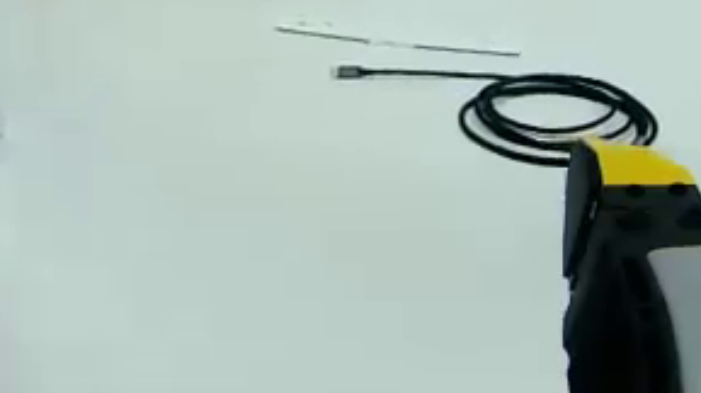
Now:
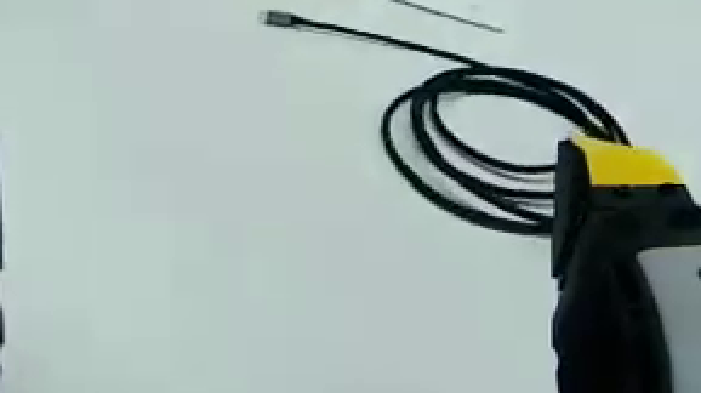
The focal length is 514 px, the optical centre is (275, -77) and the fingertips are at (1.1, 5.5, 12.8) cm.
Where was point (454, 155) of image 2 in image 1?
[528, 132]
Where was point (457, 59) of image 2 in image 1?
[495, 77]
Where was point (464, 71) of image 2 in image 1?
[504, 83]
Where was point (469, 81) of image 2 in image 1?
[510, 88]
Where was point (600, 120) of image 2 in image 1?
[624, 95]
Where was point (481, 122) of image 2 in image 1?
[533, 112]
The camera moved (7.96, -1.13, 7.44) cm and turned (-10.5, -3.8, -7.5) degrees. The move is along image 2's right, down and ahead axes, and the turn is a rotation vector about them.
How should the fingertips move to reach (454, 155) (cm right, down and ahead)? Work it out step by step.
Same point in image 1: (528, 132)
Lens distortion: too large to triangulate
Depth ~ 23.8 cm
Right of the camera ~ 9.4 cm
Down from the camera ~ 12.1 cm
From the fingertips = (right, down, depth) - fingertips = (9.4, 12.1, 23.8) - (1.1, 5.5, 12.8) = (8.3, 6.6, 11.0) cm
Between the fingers? no
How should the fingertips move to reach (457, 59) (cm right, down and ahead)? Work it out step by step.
Same point in image 1: (495, 77)
Lens distortion: too large to triangulate
Depth ~ 35.3 cm
Right of the camera ~ 13.4 cm
Down from the camera ~ 10.0 cm
From the fingertips = (right, down, depth) - fingertips = (13.4, 10.0, 35.3) - (1.1, 5.5, 12.8) = (12.3, 4.5, 22.5) cm
Between the fingers? no
